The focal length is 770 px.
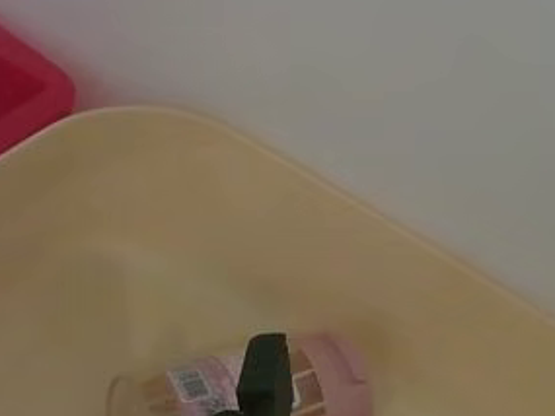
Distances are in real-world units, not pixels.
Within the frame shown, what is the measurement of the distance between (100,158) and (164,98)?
3.7 centimetres

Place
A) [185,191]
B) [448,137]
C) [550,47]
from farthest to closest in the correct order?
[185,191], [448,137], [550,47]

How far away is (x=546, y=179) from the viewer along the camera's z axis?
24.9 centimetres

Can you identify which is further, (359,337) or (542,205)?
(359,337)

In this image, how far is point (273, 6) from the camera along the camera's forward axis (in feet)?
0.875

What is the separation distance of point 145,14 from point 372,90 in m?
0.092

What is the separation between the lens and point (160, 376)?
0.825 ft

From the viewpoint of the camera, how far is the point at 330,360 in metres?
0.268

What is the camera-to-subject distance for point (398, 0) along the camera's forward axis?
0.242 m

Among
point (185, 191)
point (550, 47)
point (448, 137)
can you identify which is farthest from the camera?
point (185, 191)

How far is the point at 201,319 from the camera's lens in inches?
12.05

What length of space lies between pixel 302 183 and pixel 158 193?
6.0 cm

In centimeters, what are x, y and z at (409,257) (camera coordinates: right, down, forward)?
(4.9, 1.8, 27.8)

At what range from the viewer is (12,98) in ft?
0.936

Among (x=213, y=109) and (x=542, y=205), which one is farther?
(x=213, y=109)

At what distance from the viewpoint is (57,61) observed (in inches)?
12.66

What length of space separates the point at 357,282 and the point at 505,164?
0.074 m

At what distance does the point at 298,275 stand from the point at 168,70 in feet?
0.304

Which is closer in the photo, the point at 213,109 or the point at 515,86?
the point at 515,86

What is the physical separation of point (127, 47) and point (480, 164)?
0.142 meters

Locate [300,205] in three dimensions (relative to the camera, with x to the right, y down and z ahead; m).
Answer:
(0.009, -0.001, 0.280)

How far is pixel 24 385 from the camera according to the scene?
0.890 feet

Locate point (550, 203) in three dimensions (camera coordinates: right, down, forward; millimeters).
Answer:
(94, -2, 253)
